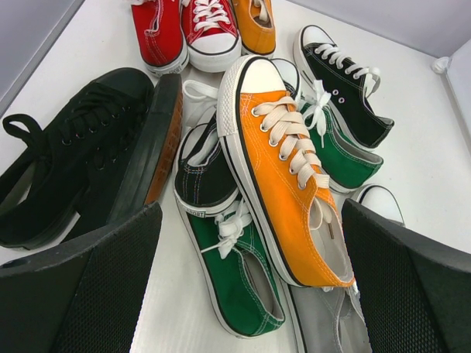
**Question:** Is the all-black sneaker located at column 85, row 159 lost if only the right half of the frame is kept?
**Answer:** Yes.

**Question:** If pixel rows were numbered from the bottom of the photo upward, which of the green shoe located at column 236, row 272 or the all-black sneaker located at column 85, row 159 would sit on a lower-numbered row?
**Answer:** The green shoe.

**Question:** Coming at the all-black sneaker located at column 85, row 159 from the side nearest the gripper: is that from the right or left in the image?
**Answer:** Right.

